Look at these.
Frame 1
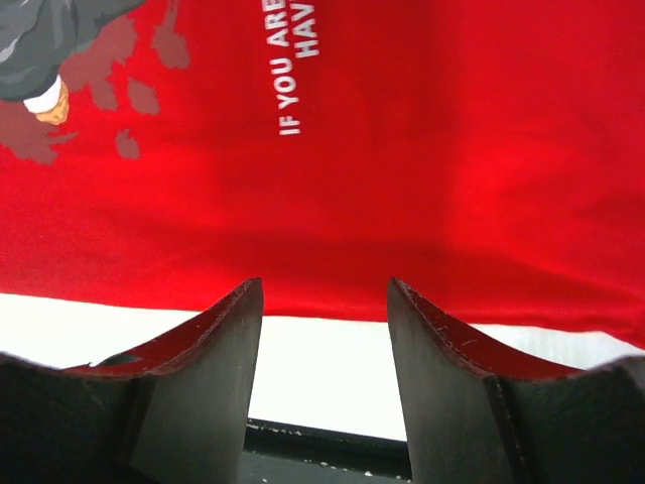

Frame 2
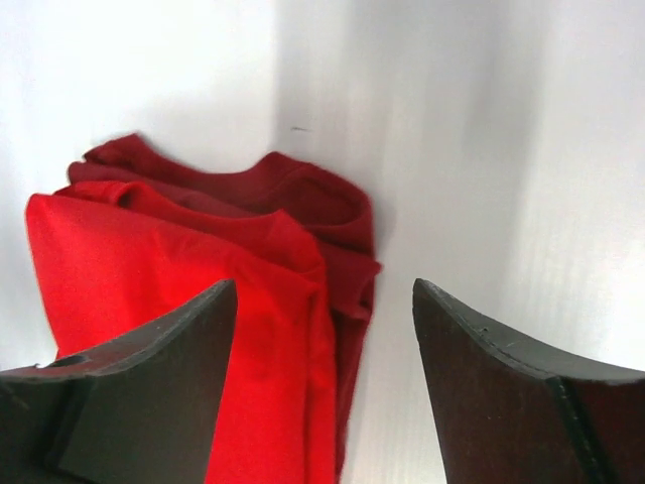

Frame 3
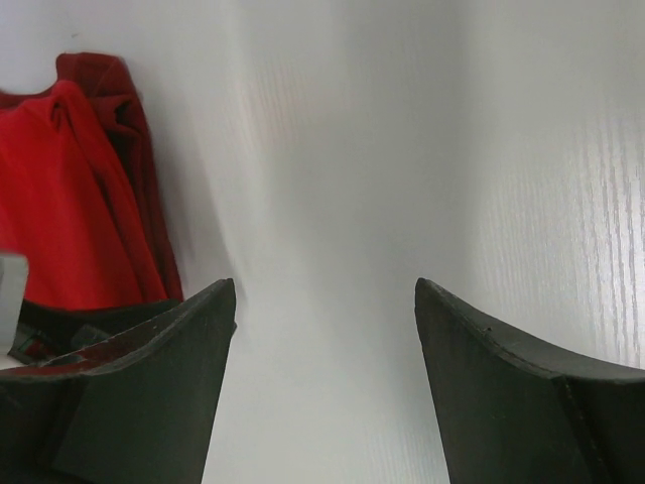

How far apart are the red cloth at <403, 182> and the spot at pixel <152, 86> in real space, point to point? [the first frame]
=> roughly 5.1 in
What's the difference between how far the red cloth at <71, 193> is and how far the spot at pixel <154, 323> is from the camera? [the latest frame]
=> roughly 6.7 in
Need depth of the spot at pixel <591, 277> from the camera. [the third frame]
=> roughly 8.0 in
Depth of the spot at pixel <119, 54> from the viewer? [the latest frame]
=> roughly 11.8 in
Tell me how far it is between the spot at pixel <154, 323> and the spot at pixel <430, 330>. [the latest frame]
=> roughly 3.3 in
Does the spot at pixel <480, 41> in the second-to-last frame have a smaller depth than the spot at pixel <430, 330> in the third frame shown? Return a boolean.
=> false
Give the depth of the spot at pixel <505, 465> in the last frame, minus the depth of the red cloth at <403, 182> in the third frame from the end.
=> -3.7 in
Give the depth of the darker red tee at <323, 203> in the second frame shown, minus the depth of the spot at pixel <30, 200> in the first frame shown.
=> -1.6 in
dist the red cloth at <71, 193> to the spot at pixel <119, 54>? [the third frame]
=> roughly 4.6 in
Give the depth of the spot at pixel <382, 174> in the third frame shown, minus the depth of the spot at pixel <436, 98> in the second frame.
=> 2.5 in
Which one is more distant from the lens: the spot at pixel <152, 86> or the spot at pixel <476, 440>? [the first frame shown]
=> the spot at pixel <152, 86>
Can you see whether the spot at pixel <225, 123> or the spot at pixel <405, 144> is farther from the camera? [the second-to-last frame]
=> the spot at pixel <225, 123>
